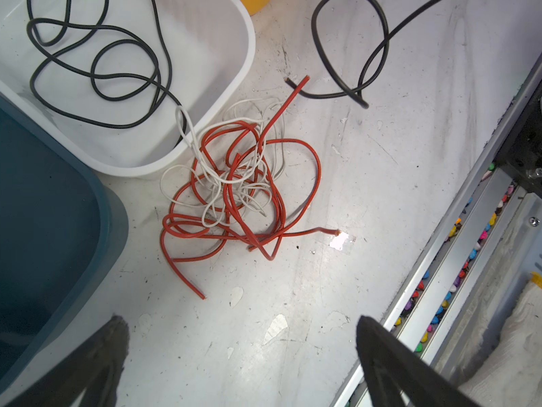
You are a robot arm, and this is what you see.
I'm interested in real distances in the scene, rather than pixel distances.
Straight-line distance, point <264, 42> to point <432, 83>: 20 cm.
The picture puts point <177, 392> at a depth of 19 cm.
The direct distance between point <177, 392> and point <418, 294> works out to 25 cm.
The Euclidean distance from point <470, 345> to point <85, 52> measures 47 cm.
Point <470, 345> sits 26 cm from the camera.
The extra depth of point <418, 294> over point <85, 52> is 6 cm.
